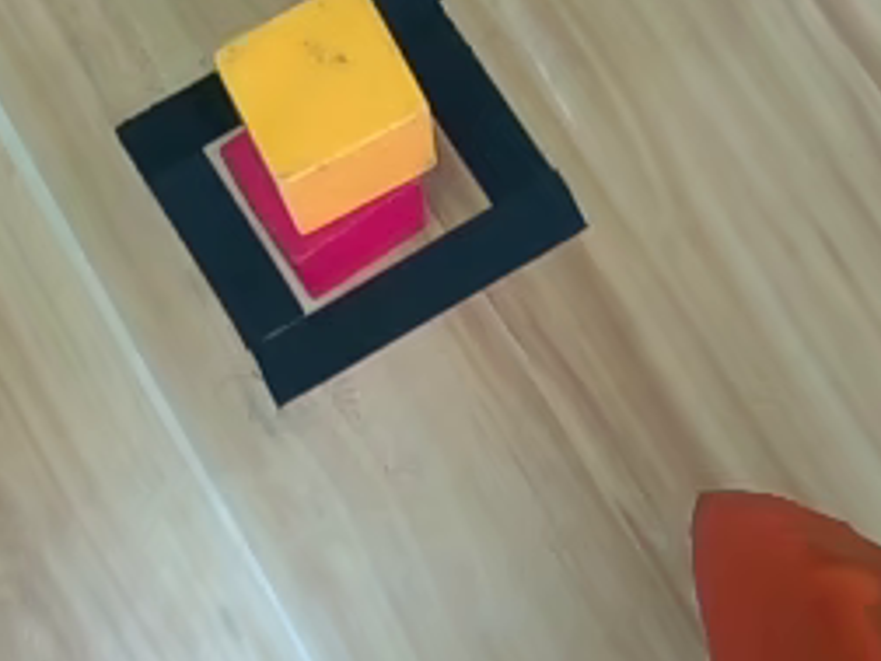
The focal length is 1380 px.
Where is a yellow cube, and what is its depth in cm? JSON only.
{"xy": [330, 103], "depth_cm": 32.6}
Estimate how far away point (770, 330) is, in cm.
37.8
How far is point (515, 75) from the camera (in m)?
0.400
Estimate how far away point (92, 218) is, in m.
0.418
